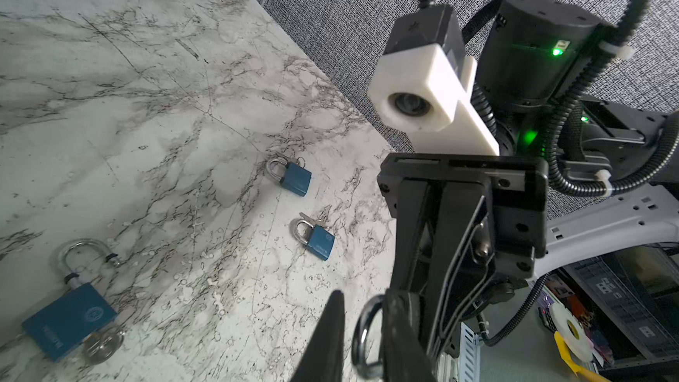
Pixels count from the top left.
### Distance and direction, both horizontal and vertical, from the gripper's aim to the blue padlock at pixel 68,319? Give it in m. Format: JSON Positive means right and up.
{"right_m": -0.218, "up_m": -0.102}

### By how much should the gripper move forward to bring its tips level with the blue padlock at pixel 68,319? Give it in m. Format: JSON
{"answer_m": 0.064}

